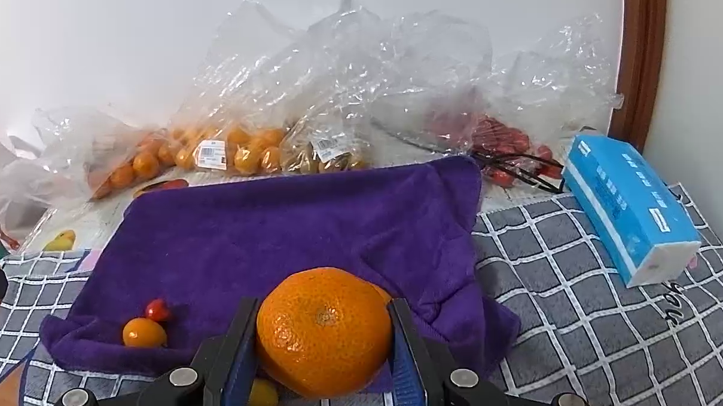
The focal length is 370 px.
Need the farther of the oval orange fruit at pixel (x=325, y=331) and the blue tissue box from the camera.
The blue tissue box is farther.
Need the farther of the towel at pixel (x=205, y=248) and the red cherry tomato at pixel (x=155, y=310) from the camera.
The towel is farther.
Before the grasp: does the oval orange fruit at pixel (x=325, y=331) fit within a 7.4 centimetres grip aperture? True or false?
true
